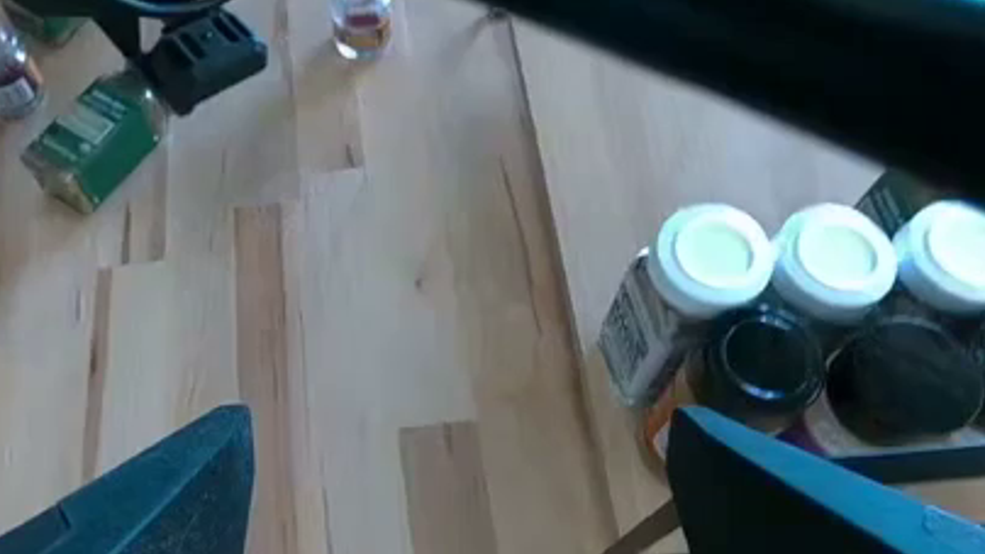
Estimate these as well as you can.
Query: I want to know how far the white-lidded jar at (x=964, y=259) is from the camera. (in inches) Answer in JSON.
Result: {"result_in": 11.8}
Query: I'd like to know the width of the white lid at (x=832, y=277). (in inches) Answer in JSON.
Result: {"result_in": 1.7}
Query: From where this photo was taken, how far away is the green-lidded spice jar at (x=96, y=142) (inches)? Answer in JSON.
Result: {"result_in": 19.2}
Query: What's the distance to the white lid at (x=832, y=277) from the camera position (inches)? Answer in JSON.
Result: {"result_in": 11.7}
